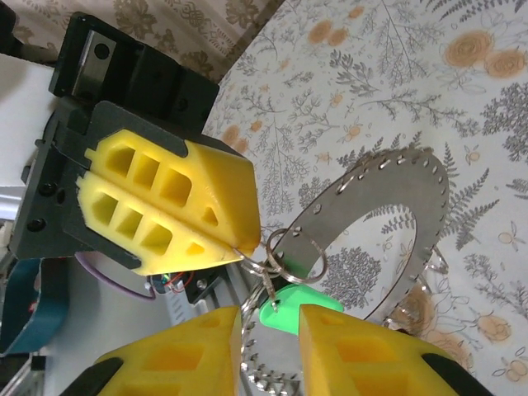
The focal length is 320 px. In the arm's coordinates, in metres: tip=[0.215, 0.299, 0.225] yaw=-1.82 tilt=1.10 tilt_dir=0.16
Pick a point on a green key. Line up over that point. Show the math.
Green key: at (290, 299)
Spot straight below the gripper: (444, 352)
Offset right in the image ≈ -0.009 m
Offset up in the image ≈ 0.011 m
Image right, in the arm's axes = (cos(yaw), sin(yaw)) = (cos(-1.82), sin(-1.82)) = (-0.247, -0.969)
Image up, in the arm's axes = (-sin(yaw), cos(yaw)) = (0.969, -0.247)
Move = offset right × image right + offset up × image up = -0.009 × (-0.247, -0.969) + 0.011 × (0.969, -0.247) = (0.013, 0.006) m
Target = tip + move = (0.215, 0.299) + (0.013, 0.006) = (0.228, 0.305) m
Distance to move = √(0.013² + 0.006²) = 0.014 m
Lined up before the move (within 0.02 m)? 0.014 < 0.02, so yes
